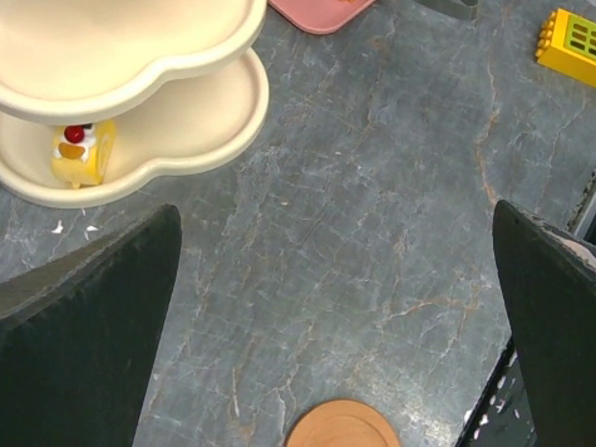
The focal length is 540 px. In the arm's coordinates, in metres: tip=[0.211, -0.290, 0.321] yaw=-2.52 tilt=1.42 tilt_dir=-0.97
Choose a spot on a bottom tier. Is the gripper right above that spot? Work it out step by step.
Bottom tier: at (190, 129)
Where the gripper would land: (267, 376)
Error right in the picture ≈ -0.084 m
Error up in the picture ≈ 0.203 m
Picture right, in the arm's axes = (cos(yaw), sin(yaw)) = (cos(-2.52), sin(-2.52)) = (-0.813, -0.582)
Picture up, in the arm's axes = (-sin(yaw), cos(yaw)) = (0.582, -0.813)
Move = error right × picture right + error up × picture up = -0.084 × (-0.813, -0.582) + 0.203 × (0.582, -0.813) = (0.186, -0.116) m
New position = tip + move = (0.211, -0.290) + (0.186, -0.116) = (0.397, -0.406) m
Distance to move = √(0.186² + (-0.116)²) = 0.219 m
Lined up (within 0.02 m)? 0.219 ≥ 0.02, so no
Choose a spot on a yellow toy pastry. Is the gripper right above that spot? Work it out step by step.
Yellow toy pastry: at (83, 142)
Where the gripper would land: (267, 376)
Error right in the picture ≈ -0.153 m
Error up in the picture ≈ 0.154 m
Picture right, in the arm's axes = (cos(yaw), sin(yaw)) = (cos(-2.52), sin(-2.52)) = (-0.813, -0.582)
Picture up, in the arm's axes = (-sin(yaw), cos(yaw)) = (0.582, -0.813)
Move = error right × picture right + error up × picture up = -0.153 × (-0.813, -0.582) + 0.154 × (0.582, -0.813) = (0.214, -0.036) m
New position = tip + move = (0.211, -0.290) + (0.214, -0.036) = (0.425, -0.326) m
Distance to move = √(0.214² + (-0.036)²) = 0.217 m
Lined up (within 0.02 m)? 0.217 ≥ 0.02, so no
